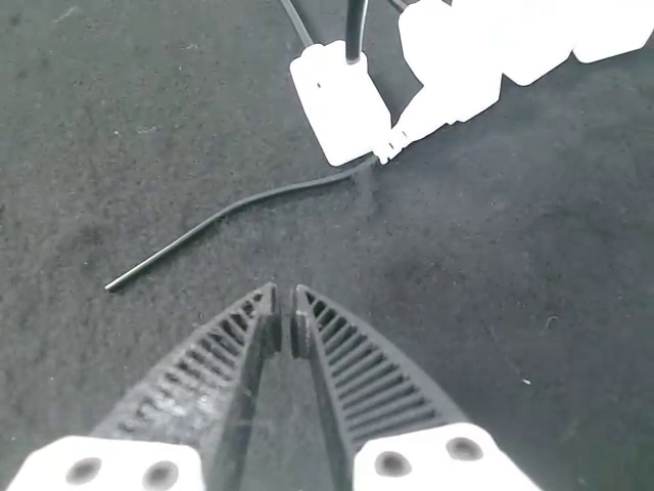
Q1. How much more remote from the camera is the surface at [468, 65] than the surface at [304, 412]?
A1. 2.5 cm

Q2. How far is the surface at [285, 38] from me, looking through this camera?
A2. 23.5 cm

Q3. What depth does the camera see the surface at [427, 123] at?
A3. 19.4 cm

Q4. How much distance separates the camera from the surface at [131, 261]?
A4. 20.0 cm

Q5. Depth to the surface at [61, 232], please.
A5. 21.1 cm

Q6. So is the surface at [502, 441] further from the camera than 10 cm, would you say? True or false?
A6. true

